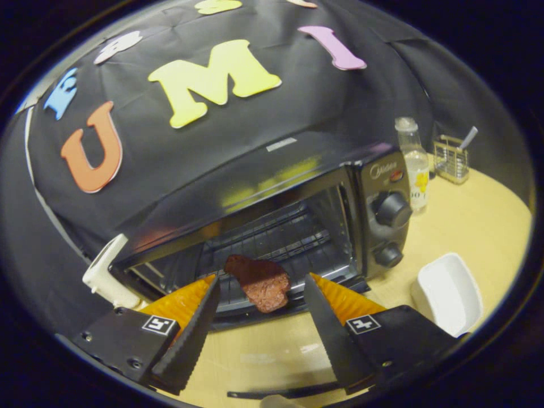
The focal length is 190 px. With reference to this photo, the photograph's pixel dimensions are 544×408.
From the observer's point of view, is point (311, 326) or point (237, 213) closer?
point (237, 213)

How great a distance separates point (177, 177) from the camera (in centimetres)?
50.9

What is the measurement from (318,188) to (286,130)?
0.438m

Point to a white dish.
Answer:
[447,292]

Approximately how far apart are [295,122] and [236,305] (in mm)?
536

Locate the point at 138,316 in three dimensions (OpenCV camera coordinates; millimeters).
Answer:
(-67, 65, 56)

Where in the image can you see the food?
(259,289)

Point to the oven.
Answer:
[270, 226]

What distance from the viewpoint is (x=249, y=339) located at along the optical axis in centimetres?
19.9

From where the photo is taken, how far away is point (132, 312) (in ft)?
0.187

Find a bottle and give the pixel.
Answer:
(413,164)

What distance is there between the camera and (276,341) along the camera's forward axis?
0.603 ft

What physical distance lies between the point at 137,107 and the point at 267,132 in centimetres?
44.0

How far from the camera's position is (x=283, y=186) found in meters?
0.136

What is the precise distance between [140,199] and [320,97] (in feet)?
2.334

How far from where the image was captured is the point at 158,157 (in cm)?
46.6

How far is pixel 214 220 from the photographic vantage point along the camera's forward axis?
0.132m

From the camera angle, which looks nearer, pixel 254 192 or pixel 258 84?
pixel 254 192

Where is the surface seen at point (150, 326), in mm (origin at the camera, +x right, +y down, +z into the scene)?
(-56, 65, 51)

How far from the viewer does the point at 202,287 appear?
117 mm

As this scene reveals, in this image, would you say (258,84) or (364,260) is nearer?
(364,260)
